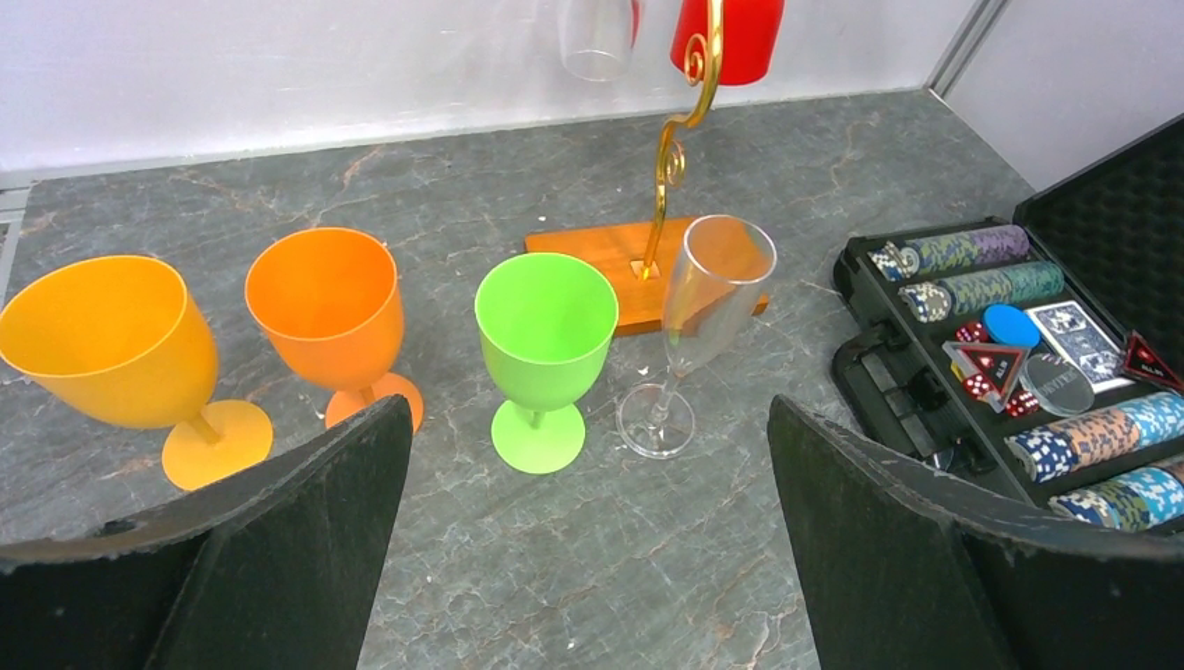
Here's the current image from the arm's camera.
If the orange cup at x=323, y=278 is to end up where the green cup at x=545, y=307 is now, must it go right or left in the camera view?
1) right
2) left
1

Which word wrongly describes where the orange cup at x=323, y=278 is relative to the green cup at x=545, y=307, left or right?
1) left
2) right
2

